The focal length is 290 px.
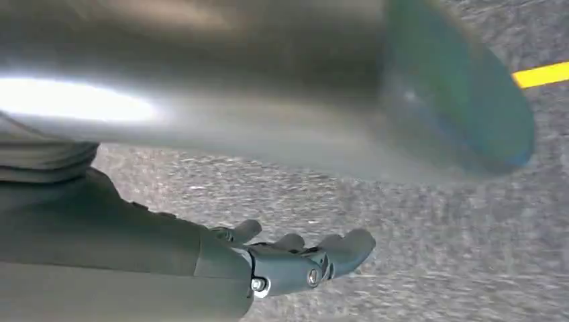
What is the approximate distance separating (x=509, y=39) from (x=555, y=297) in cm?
35.2

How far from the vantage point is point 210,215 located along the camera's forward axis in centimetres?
60.3

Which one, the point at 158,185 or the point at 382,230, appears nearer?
the point at 382,230

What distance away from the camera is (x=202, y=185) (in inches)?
23.95

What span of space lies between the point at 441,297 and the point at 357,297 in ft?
0.432

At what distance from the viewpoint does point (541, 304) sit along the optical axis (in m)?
0.393

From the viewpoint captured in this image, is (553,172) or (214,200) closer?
(553,172)

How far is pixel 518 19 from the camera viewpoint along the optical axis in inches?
15.11

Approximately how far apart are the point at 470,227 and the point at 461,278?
0.081 m

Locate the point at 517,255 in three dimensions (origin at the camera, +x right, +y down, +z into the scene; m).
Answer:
(0.326, 0.130, 0.403)

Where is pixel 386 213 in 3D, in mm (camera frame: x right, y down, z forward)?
(164, 82, 470)

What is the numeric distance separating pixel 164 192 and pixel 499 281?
636 millimetres

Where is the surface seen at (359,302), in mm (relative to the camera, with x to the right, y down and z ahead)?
(129, 241, 498)

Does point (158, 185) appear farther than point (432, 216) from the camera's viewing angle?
Yes

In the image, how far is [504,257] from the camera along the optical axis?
409 millimetres

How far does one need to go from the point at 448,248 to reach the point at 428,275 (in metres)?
0.054

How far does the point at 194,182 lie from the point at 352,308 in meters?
0.393

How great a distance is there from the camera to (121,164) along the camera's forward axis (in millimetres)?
698

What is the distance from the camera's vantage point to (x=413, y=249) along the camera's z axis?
458mm

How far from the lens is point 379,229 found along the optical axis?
0.475m

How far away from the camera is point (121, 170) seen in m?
0.699
